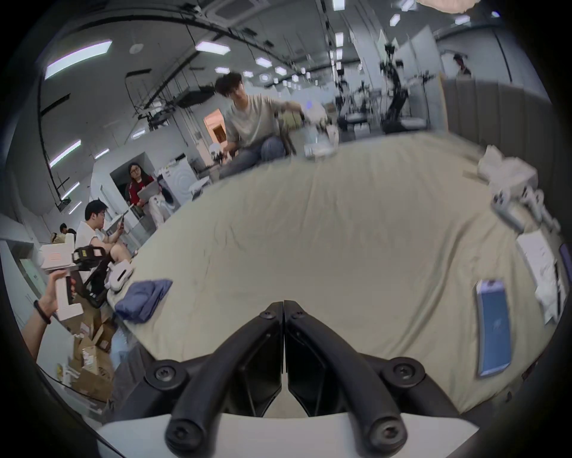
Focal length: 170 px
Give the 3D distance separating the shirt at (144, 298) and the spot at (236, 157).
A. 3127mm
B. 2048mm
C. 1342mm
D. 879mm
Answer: C
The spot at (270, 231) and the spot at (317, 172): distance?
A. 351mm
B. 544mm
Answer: A
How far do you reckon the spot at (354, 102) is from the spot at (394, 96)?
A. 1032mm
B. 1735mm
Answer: B
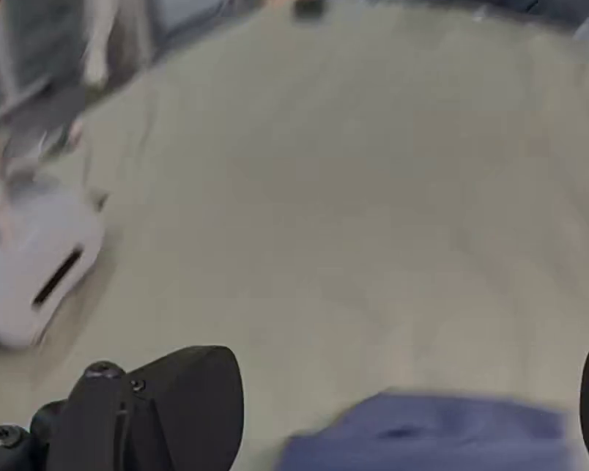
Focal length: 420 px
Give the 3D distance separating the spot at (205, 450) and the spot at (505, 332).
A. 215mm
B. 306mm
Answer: B
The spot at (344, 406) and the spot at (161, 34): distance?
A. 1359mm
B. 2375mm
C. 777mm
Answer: B
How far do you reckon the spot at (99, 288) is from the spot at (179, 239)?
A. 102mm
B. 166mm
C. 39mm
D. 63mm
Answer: A
